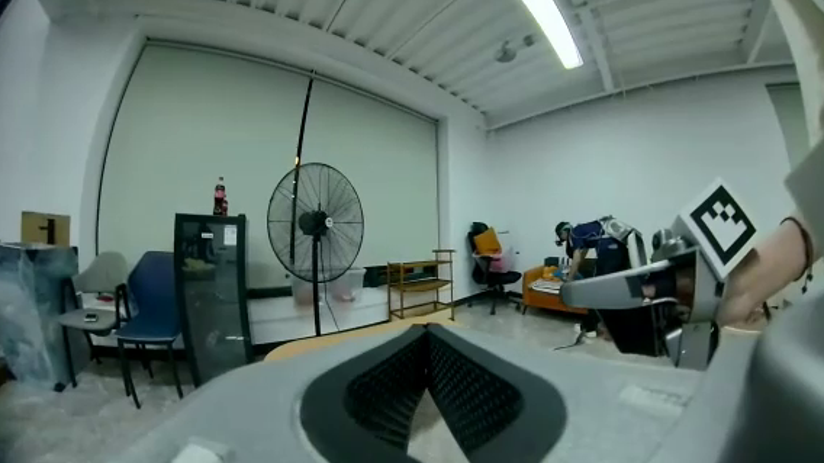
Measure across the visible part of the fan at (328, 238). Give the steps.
Physical size ≈ 59.5 cm
Edges: (281, 263), (363, 221)
Apparent size = sqrt((363 - 281)^2 + (263 - 221)^2) = 92 px
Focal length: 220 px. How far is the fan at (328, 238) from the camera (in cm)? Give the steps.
Depth = focal length * physical size / apparent size = 220 * 59.5 / 92 = 142.3 cm
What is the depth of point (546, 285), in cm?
219.2
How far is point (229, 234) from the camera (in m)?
0.910
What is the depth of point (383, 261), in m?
2.309
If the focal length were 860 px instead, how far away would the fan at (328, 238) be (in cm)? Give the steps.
Depth = focal length * physical size / apparent size = 860 * 59.5 / 92 = 556.2 cm
